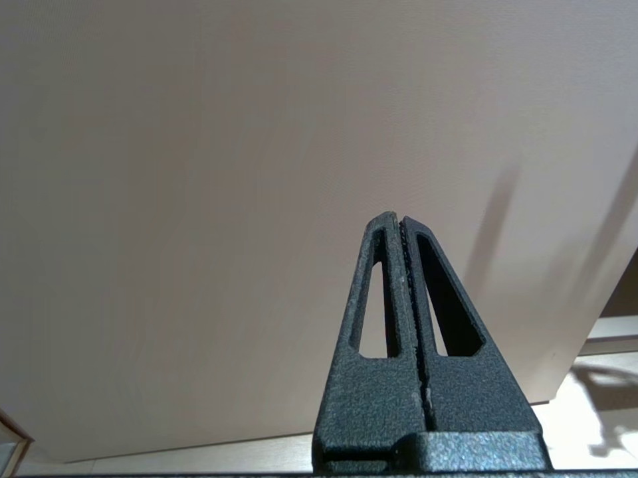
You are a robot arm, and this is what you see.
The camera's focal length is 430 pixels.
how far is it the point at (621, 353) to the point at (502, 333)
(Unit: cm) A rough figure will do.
47 centimeters

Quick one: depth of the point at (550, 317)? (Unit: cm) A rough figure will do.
64 centimeters from the camera.

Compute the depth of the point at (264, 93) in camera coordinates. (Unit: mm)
Roughly 407 millimeters.

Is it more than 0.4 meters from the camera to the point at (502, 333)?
yes

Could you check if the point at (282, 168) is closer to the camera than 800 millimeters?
yes

